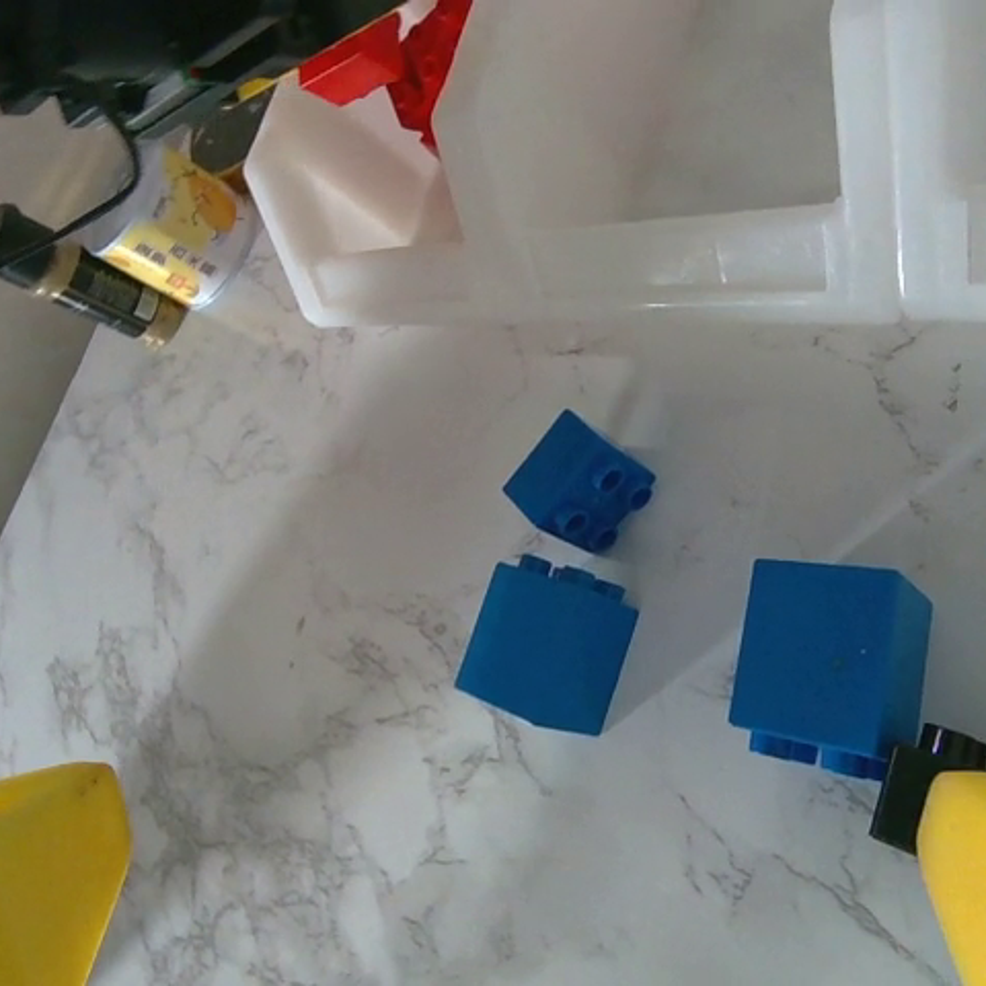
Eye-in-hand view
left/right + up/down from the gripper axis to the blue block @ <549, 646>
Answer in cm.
Shift 0.6 centimetres to the right and 5.4 centimetres down.
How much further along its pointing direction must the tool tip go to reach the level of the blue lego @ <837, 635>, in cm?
Roughly 7.3 centimetres ahead of the tips.
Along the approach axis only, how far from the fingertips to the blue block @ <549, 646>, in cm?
The blue block @ <549, 646> is 11.1 centimetres ahead.
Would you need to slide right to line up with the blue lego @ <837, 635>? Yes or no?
yes
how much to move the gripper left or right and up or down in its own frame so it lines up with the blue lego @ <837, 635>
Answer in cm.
The sideways and vertical offset from the gripper's axis to the blue lego @ <837, 635> is 6.5 centimetres to the right and 2.5 centimetres down.
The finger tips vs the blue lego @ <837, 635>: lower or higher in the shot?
In the shot, the finger tips appear lower than the blue lego @ <837, 635>.
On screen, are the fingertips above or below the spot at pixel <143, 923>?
In the picture, the fingertips are above the spot at pixel <143, 923>.
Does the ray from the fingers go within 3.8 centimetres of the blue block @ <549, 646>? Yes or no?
no
